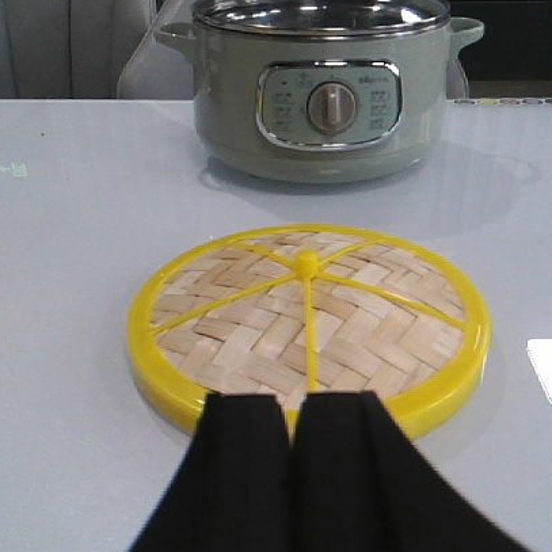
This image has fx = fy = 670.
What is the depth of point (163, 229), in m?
0.549
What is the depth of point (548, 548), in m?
0.288
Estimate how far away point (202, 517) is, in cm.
8.1
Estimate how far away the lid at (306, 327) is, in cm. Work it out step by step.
Real size ≈ 21.4 cm
Opposite edges: (128, 323), (488, 333)
Apparent size = √((488 - 128)² + (333 - 323)²) = 360 px
Distance = focal length × real size / apparent size = 670 × 21.4 / 360 = 39.8 cm
